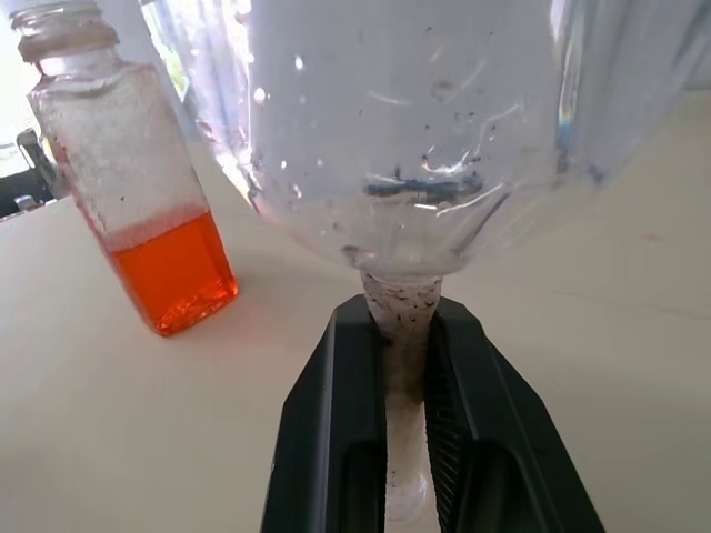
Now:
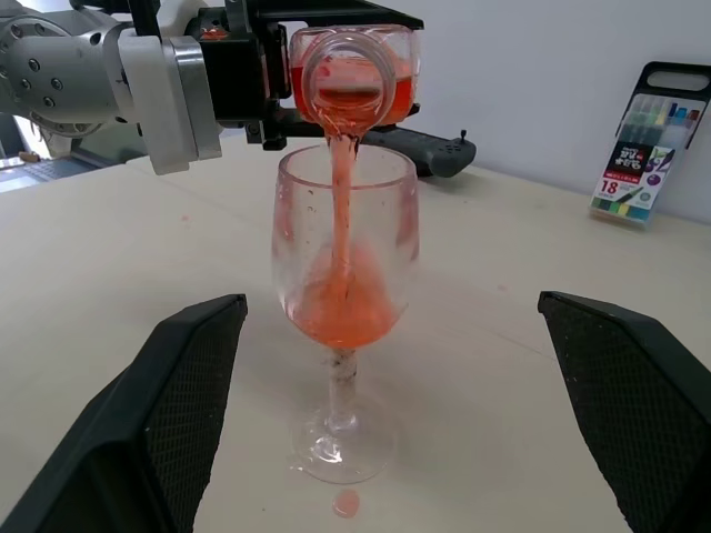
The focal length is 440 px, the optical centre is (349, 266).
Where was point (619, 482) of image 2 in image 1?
on the gripper
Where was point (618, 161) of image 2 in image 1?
out of view
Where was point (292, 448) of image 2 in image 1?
out of view
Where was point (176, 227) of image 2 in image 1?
hidden
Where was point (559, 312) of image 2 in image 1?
on the gripper
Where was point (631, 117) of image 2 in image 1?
out of view
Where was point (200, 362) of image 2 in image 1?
on the gripper
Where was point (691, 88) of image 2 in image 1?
out of view
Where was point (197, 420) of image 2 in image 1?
on the gripper
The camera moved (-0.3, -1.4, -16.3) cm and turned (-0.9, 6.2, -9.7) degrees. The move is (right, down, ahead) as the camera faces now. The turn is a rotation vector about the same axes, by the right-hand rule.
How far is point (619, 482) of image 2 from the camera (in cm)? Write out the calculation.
Match in image 1: it moves with the camera, so can't triangulate
Depth by eye ≈ 7.4 cm
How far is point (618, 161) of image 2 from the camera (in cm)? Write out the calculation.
Match in image 1: out of view, so can't triangulate
Depth by eye ≈ 53.1 cm
